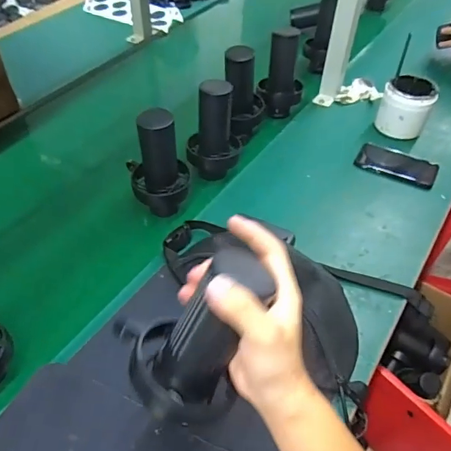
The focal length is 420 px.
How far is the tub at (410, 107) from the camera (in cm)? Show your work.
Edge pixels: (416, 76), (394, 139)
Physical size: about 13.7 cm
Size in the image = sqrt((416 - 394)^2 + (139 - 76)^2) = 67 px
Distance from the camera = focal length * physical size / size in the image = 420 * 13.7 / 67 = 85.9 cm
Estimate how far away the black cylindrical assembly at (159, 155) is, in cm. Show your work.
Edge pixels: (144, 110), (170, 216)
Physical size: about 17.4 cm
Size in the image = sqrt((170 - 144)^2 + (216 - 110)^2) = 109 px
Distance from the camera = focal length * physical size / size in the image = 420 * 17.4 / 109 = 67.0 cm
